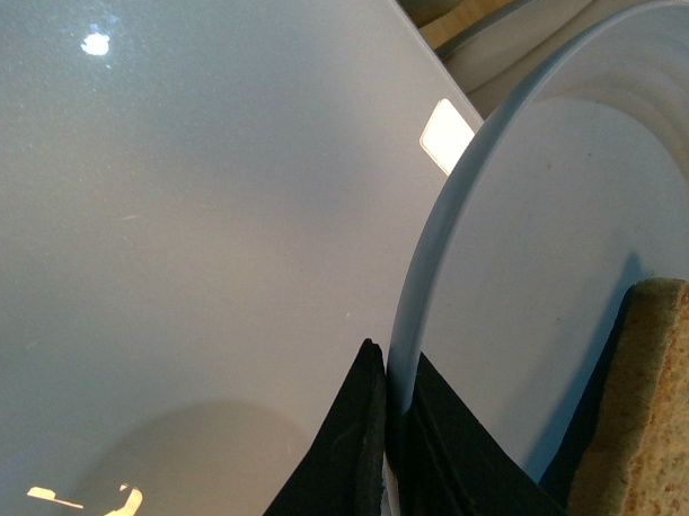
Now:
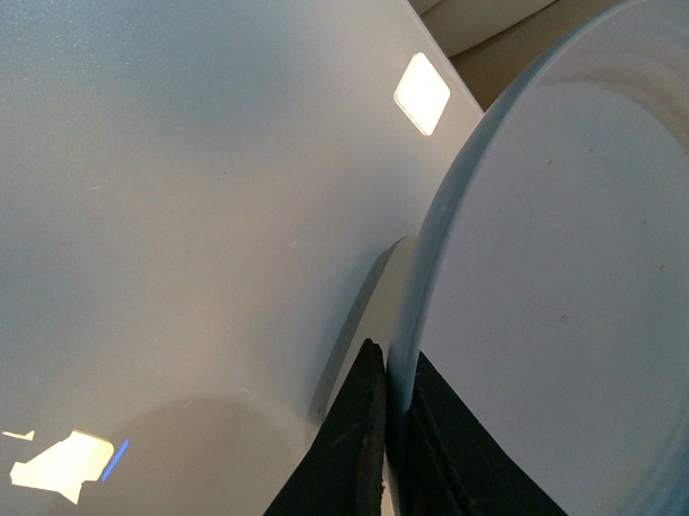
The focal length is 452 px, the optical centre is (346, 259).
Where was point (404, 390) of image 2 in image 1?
on the gripper
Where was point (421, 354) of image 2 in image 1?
on the gripper
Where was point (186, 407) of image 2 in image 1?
[265, 501]
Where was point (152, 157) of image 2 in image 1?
[239, 259]
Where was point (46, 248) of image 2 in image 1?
[148, 354]
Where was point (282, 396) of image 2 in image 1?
hidden
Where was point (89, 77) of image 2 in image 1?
[188, 190]
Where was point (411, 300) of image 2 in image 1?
on the gripper
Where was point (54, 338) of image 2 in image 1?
[152, 440]
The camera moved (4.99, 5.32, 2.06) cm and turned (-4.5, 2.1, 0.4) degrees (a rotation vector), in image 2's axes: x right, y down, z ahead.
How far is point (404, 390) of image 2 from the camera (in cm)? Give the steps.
Match in image 1: it moves with the camera, so can't triangulate
Estimated depth: about 8.1 cm
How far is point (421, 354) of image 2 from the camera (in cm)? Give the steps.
Match in image 1: it moves with the camera, so can't triangulate
Estimated depth: about 8.8 cm
